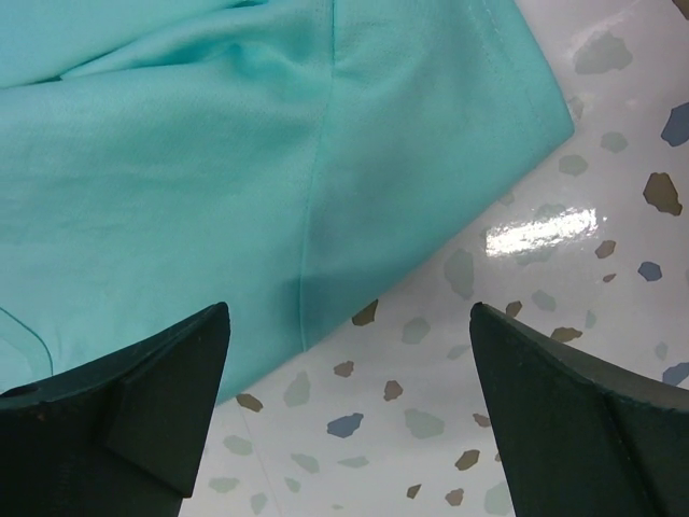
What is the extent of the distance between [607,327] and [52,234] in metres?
0.250

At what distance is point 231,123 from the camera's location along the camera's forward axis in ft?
0.563

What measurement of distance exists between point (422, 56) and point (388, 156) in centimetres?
3.9

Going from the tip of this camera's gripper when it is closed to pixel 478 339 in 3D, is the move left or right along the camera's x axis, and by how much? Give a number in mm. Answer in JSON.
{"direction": "right", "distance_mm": 43}

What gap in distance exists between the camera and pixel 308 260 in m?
0.183

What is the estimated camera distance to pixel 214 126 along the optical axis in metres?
0.173

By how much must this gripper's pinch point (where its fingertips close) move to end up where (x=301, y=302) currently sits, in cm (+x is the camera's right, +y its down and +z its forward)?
(-2.1, -0.2, 3.9)

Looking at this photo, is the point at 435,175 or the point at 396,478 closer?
the point at 435,175

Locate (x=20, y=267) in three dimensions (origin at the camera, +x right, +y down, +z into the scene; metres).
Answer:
(-0.158, 0.001, 0.199)

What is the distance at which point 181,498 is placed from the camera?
10.8cm

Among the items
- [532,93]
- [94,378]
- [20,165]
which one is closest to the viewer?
[94,378]

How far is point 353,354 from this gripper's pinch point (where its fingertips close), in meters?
0.049

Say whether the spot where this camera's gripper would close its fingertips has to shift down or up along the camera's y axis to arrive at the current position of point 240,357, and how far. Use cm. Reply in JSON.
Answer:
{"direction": "down", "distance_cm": 2.5}

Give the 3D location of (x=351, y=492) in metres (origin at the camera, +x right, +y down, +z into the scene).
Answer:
(-0.001, 0.115, 0.214)

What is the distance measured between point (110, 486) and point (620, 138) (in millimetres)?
189

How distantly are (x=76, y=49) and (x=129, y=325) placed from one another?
0.397ft

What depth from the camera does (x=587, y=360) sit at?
0.093m

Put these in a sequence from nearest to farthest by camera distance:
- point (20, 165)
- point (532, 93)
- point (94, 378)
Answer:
point (94, 378) → point (532, 93) → point (20, 165)

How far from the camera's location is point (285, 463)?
0.699 ft

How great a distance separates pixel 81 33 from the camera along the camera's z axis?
168mm

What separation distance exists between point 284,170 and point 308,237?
2.9 centimetres

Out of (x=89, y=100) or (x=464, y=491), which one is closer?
(x=89, y=100)

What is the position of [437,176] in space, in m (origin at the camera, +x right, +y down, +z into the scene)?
(0.034, -0.035, 0.169)

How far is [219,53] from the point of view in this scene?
0.165 m

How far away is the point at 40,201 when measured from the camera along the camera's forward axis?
0.621 feet

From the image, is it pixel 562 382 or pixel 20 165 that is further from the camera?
pixel 20 165

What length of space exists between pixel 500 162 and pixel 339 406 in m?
0.130
